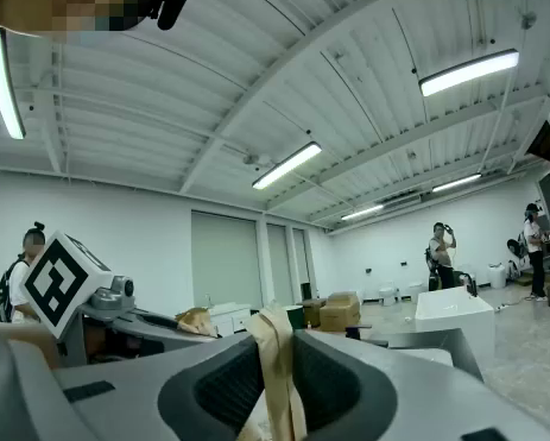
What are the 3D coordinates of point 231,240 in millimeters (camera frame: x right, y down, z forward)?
(-996, 448, 3981)

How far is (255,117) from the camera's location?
7.115 ft

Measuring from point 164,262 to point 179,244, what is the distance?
16.65 inches

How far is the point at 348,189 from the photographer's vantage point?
434.4 centimetres

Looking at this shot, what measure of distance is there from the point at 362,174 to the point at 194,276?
160.99 inches

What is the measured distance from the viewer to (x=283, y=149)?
2818 millimetres

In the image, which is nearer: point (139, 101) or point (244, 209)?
point (139, 101)

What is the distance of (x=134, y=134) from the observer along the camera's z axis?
1.997 meters

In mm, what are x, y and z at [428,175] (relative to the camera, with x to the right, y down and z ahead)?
(3686, -1192, 3540)

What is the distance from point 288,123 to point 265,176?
0.848 meters

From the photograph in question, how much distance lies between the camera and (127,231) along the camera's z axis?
2549 millimetres

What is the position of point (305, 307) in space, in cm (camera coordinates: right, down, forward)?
(72.9, 203.8, 389.0)

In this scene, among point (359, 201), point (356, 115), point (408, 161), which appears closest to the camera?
point (356, 115)

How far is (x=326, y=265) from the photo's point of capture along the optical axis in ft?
18.187

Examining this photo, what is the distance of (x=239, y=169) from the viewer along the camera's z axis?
123.63 inches

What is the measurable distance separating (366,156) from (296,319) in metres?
3.597

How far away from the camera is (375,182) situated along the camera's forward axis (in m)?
4.109

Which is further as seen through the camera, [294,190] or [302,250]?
[302,250]

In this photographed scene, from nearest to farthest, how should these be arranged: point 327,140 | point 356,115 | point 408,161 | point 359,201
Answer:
point 356,115 < point 327,140 < point 408,161 < point 359,201

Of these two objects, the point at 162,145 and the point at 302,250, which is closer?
the point at 162,145

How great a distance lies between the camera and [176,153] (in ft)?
8.344

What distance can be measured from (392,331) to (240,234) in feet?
12.478

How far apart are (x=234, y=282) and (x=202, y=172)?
2340 millimetres
